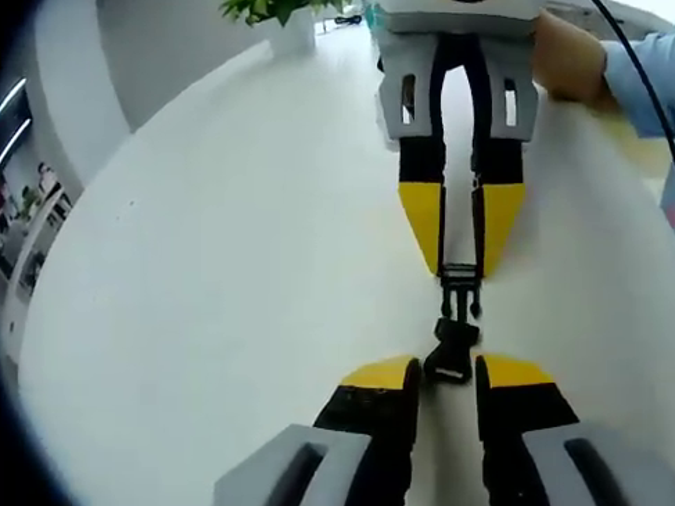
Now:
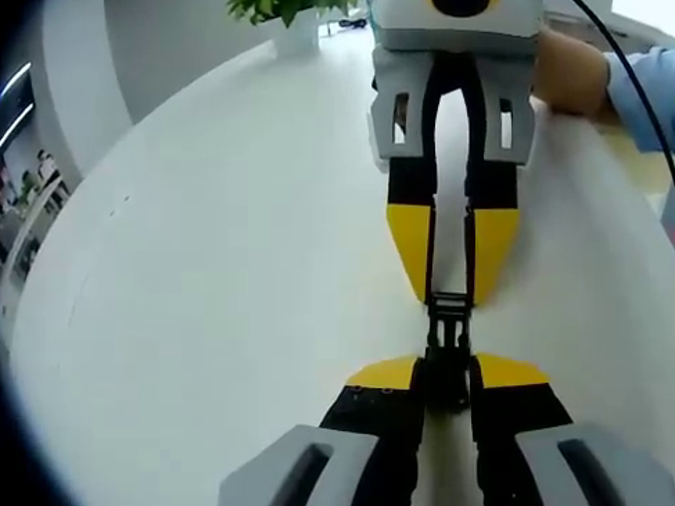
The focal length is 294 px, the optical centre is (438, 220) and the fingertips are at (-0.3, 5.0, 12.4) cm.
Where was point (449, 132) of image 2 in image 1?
[451, 120]
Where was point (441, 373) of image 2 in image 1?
[453, 343]
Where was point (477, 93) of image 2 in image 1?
[482, 73]
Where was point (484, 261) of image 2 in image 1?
[493, 233]
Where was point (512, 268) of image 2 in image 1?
[518, 245]
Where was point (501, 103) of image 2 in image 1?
[505, 82]
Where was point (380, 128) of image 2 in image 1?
[389, 108]
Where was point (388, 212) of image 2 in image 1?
[400, 190]
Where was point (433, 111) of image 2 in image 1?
[438, 91]
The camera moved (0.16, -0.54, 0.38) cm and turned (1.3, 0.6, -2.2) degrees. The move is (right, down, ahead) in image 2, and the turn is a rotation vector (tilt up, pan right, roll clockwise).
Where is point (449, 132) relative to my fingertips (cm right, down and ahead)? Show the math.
Match in image 1: (451, 120)
Lens distortion: small
Corrected for the turn = (451, 120) rotated by (-1.3, -0.6, 2.2) degrees = (452, 128)
Parallax in y = 128 - 132 = -4 px, too small to triangulate
Estimated depth ≈ 27.7 cm
Right of the camera ≈ 1.1 cm
Down from the camera ≈ -8.6 cm
From the fingertips = (right, down, depth) - fingertips = (1.1, -8.6, 27.7) - (-0.3, 5.0, 12.4) = (1.4, -13.6, 15.3) cm
Between the fingers? no
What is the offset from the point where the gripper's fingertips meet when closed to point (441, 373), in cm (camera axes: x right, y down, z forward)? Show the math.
Match in image 1: (453, 343)
Lens distortion: too large to triangulate
Estimated depth ≈ 11.3 cm
Right of the camera ≈ 0.1 cm
Down from the camera ≈ 6.5 cm
From the fingertips = (right, down, depth) - fingertips = (0.1, 6.5, 11.3) - (-0.3, 5.0, 12.4) = (0.4, 1.5, -1.1) cm
Between the fingers? maybe
